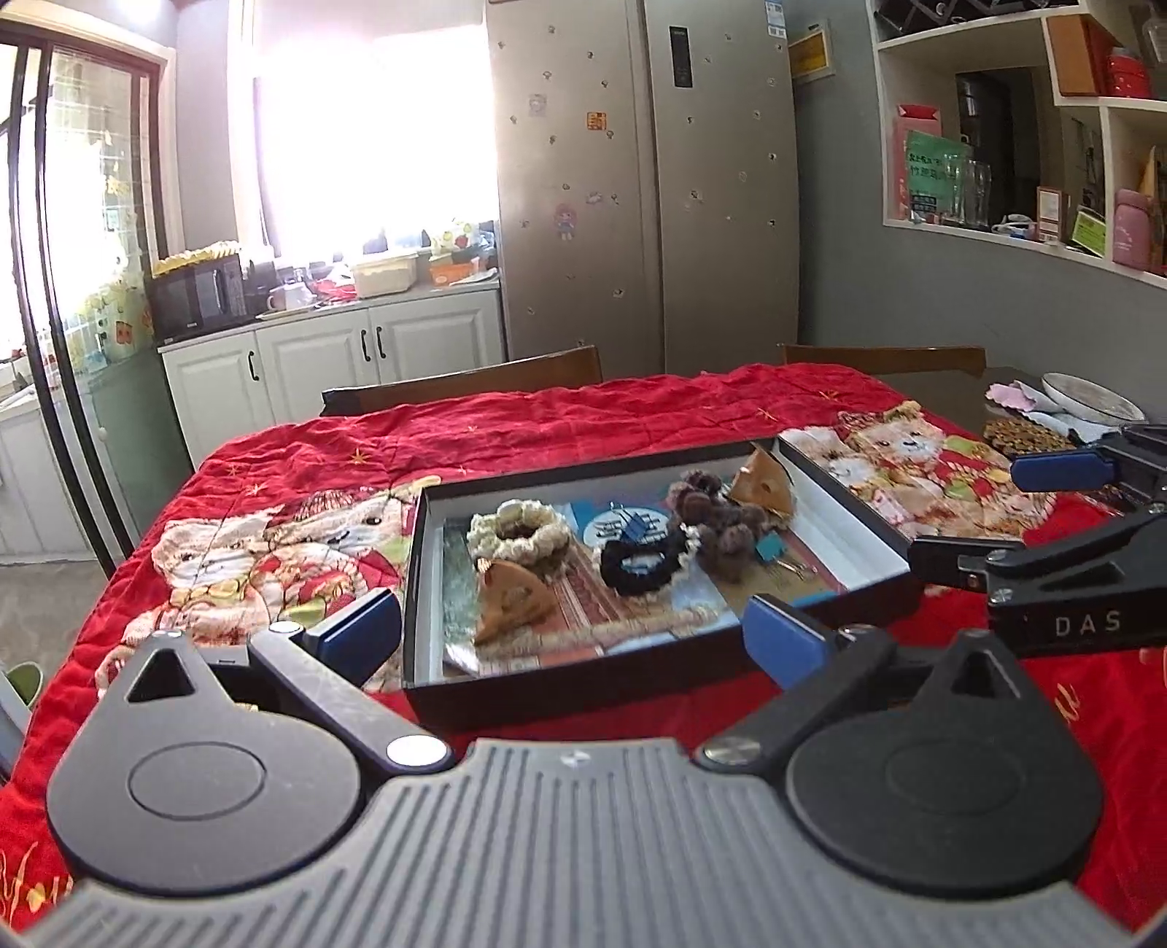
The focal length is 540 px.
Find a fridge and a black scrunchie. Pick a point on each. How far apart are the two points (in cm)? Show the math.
Fridge: at (646, 119), depth ≈ 128.6 cm
Black scrunchie: at (629, 584), depth ≈ 34.2 cm
Gap in the image plane ≈ 104.4 cm
Depth gap = 128.6 − 34.2 = 94.4 cm
Total distance = √(gap in the image plane² + depth gap²) = √(104.4² + 94.4²) = 140.8 cm
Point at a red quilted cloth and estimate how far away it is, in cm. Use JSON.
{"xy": [731, 406], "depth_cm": 64.4}
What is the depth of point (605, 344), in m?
1.538
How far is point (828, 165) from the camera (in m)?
1.337
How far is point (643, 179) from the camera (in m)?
1.359
